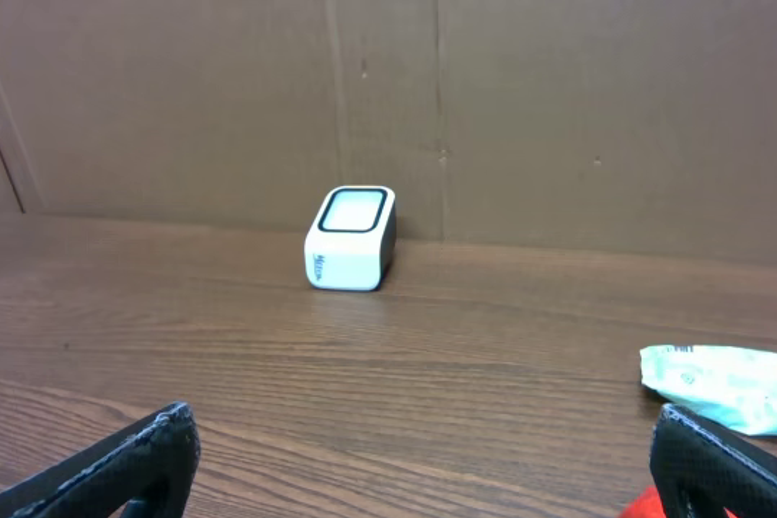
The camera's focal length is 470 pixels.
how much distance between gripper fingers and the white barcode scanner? Approximately 45.0 cm
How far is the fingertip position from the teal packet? Approximately 33.8 cm
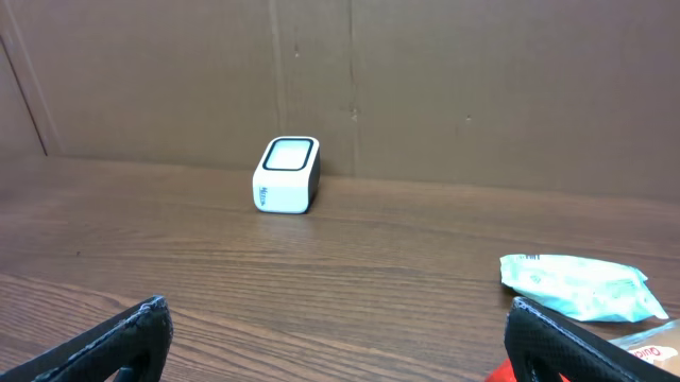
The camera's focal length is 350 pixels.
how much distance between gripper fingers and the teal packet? Approximately 33.7 cm
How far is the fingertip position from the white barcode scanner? Approximately 44.2 cm
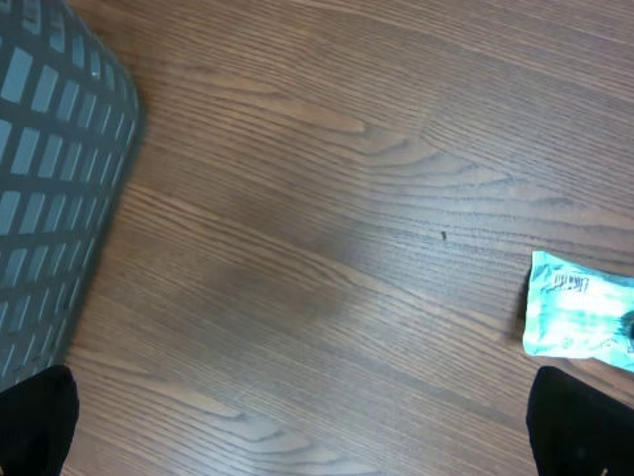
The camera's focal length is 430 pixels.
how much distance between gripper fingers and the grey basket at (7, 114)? Approximately 21.6 cm
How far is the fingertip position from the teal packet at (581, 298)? Approximately 33.3 cm
